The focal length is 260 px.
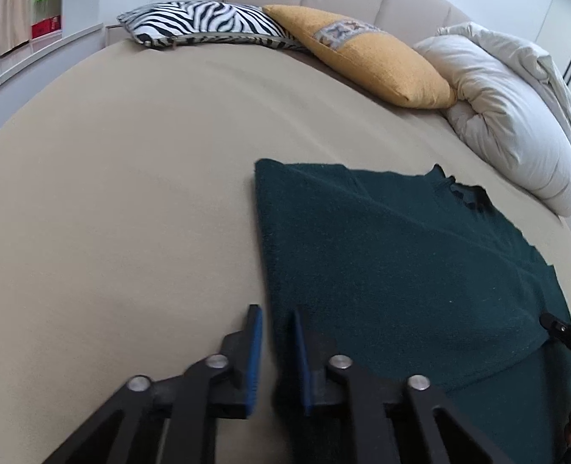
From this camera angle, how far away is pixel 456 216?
228mm

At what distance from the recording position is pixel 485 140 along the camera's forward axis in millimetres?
422

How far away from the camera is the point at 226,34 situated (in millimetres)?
384

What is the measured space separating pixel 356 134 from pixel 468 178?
208 millimetres

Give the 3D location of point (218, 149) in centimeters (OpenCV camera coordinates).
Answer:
(-5.1, -6.3, 18.7)

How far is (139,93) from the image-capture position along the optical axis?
221mm

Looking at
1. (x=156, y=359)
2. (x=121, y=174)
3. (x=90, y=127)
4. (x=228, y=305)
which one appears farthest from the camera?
(x=90, y=127)

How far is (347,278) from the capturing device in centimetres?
13.8

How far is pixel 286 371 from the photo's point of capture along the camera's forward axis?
0.103 meters

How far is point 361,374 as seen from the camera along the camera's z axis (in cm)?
7.0

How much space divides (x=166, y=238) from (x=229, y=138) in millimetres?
109

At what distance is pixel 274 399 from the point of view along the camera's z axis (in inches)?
3.79

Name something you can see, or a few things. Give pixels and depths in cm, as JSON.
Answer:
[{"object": "bed", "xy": [107, 188], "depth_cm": 13.8}, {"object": "green sweater", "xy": [395, 264], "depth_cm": 15.3}]

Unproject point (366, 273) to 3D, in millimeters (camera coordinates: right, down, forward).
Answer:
(46, 23, 143)

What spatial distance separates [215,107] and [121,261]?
0.180 metres

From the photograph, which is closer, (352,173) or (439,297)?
(439,297)

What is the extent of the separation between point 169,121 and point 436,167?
0.296 meters

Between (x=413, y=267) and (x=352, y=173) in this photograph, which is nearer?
(x=413, y=267)
